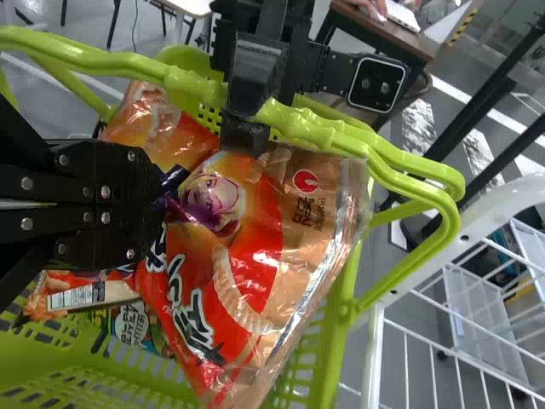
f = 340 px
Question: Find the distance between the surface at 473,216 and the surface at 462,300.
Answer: 1740 millimeters.

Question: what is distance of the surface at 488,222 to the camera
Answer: 208 millimeters.

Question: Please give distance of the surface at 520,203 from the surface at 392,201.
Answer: 1935 millimeters.

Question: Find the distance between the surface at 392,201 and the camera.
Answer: 2043 millimeters.

